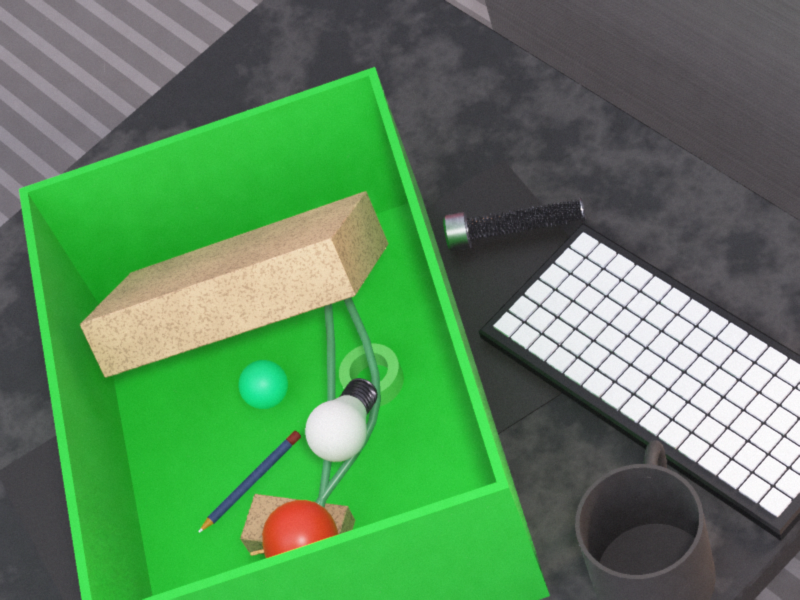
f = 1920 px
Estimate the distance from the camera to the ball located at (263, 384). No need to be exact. 1.5 metres
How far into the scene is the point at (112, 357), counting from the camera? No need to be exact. 1.5 metres
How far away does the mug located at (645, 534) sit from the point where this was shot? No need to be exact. 1.4 metres
